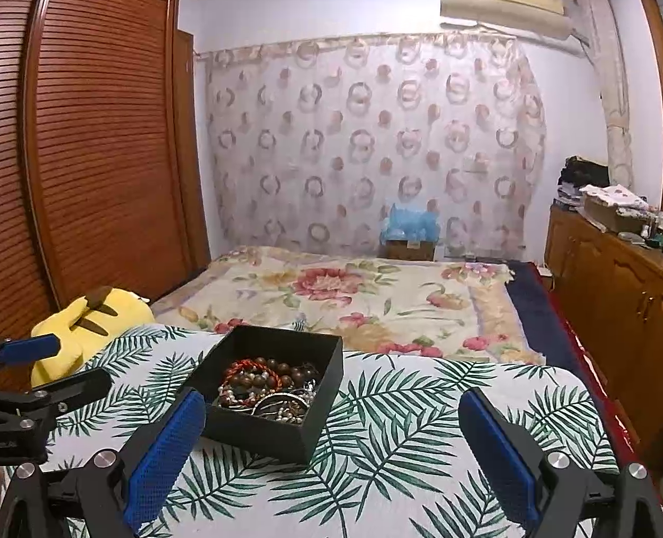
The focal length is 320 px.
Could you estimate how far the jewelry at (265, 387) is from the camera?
311 mm.
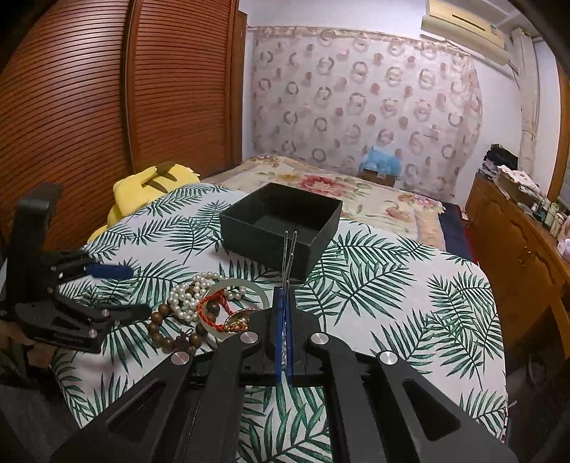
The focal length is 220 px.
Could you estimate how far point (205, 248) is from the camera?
307 mm.
